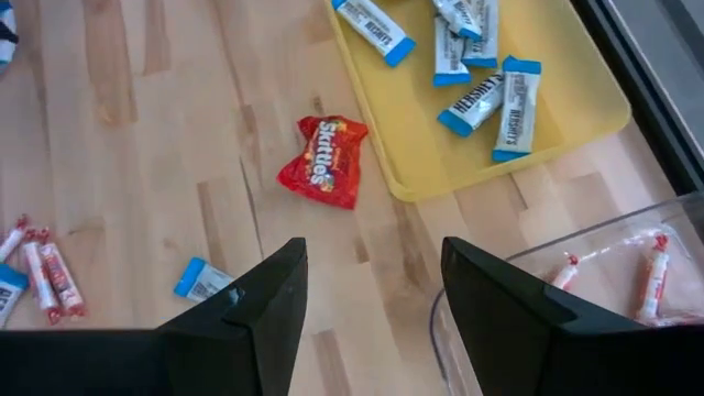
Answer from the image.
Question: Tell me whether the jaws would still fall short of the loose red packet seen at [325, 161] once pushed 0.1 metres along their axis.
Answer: Yes.

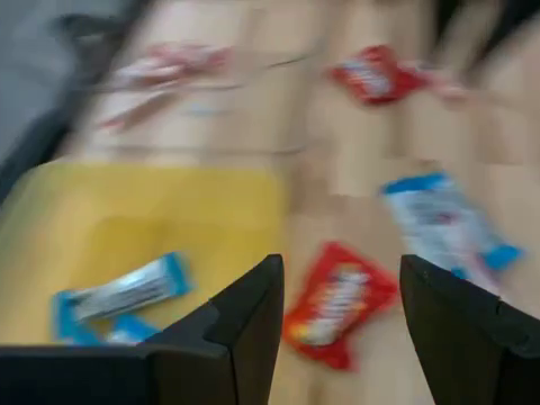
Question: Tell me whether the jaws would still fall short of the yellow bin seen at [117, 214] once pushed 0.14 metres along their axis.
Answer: Yes.

